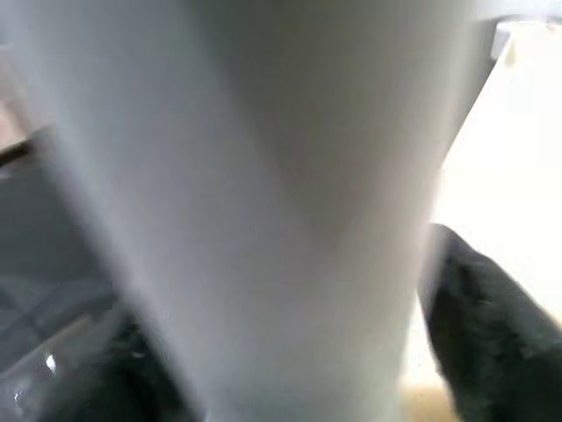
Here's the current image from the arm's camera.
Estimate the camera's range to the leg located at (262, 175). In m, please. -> 0.047 m.
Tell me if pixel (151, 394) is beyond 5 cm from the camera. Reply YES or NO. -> YES.
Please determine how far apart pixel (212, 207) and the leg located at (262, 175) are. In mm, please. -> 9 mm.
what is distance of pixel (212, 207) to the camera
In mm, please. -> 50 mm.
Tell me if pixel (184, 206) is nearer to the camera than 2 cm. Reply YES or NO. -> NO.
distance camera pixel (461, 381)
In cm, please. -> 6.6 cm.
